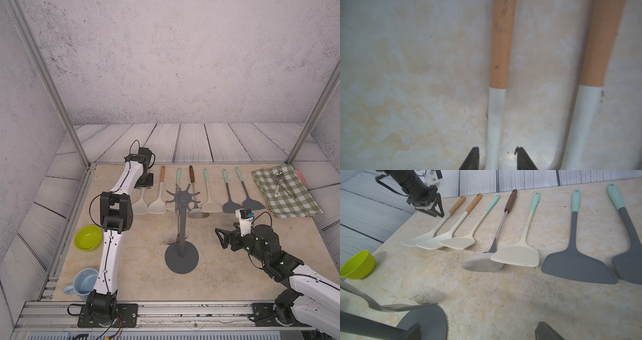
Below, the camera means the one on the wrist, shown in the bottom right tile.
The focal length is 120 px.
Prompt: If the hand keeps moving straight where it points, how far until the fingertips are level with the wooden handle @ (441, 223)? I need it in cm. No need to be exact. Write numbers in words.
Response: forty-two centimetres

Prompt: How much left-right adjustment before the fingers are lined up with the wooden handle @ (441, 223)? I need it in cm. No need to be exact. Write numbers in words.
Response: sixteen centimetres left

